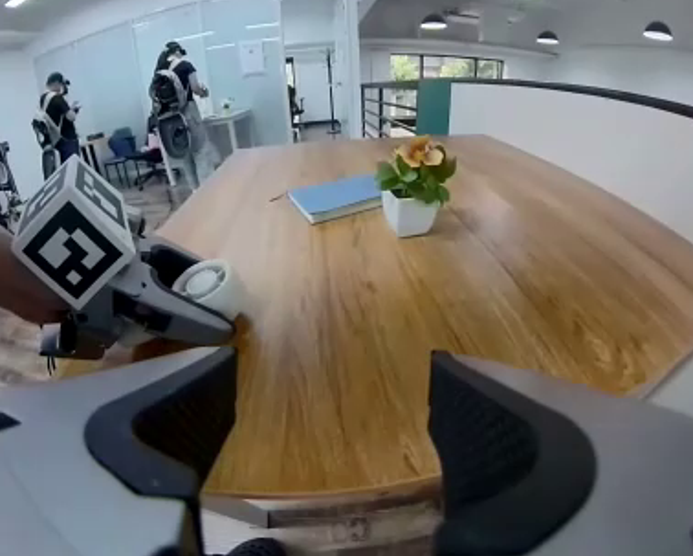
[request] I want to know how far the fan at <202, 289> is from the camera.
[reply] Around 0.26 meters.
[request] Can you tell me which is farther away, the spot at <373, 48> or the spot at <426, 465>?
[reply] The spot at <373, 48>.
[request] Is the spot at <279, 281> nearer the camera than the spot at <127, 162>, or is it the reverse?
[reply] The spot at <279, 281>.
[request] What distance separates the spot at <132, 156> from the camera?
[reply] Around 2.91 meters.
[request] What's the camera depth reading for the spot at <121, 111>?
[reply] Around 2.98 meters.
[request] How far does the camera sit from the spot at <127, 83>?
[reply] Around 2.77 meters.
